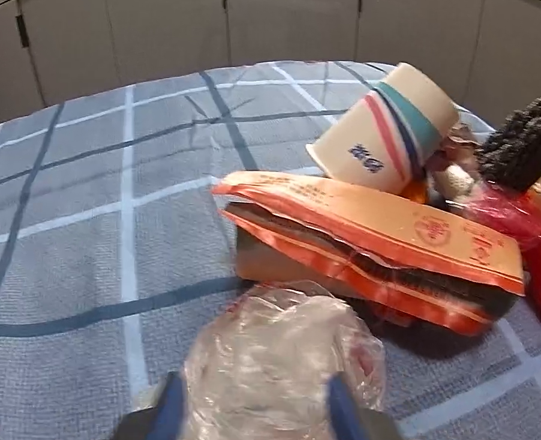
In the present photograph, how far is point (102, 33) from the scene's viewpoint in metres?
1.136

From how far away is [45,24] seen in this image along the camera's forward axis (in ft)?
3.563

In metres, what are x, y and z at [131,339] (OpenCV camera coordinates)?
(-0.074, 0.061, 0.179)

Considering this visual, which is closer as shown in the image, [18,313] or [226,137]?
[18,313]

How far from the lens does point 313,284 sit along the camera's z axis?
169 mm

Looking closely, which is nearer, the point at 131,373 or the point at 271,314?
the point at 271,314

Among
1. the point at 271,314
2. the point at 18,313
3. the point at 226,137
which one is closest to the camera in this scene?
the point at 271,314

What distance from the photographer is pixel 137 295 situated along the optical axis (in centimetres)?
20.2

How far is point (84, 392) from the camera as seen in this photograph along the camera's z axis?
15.2 centimetres

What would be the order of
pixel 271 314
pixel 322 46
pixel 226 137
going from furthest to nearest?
pixel 322 46, pixel 226 137, pixel 271 314

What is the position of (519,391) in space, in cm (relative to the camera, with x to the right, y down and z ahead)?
(13.6, 8.3, 14.9)

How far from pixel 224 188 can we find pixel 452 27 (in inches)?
49.07

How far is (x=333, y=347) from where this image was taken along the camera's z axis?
0.124 m

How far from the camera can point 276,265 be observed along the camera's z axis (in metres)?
0.180

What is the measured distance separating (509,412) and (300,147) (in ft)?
0.866

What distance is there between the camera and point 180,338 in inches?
7.05

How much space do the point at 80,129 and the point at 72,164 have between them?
88mm

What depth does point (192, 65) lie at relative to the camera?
48.25 inches

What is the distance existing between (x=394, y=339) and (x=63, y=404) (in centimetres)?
17.5

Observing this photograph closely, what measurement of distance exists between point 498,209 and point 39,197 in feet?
1.146

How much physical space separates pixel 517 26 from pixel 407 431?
55.31 inches

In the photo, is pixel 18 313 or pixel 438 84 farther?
pixel 438 84

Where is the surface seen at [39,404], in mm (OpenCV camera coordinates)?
(-118, 88, 144)
